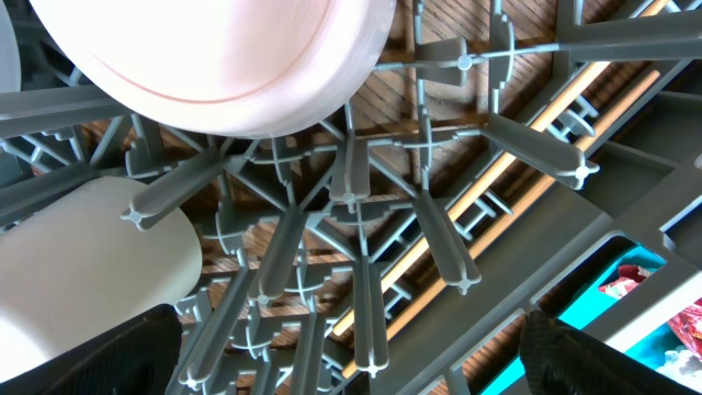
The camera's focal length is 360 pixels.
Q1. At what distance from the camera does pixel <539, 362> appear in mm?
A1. Depth: 87 mm.

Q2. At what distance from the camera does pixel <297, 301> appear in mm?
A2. Depth: 235 mm.

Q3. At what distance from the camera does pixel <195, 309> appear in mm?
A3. Depth: 223 mm.

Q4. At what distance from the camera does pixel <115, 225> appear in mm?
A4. Depth: 148 mm.

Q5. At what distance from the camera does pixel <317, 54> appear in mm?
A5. Depth: 100 mm.

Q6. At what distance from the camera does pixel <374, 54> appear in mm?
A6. Depth: 127 mm.

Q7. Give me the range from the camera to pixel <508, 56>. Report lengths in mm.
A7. 156 mm, roughly.

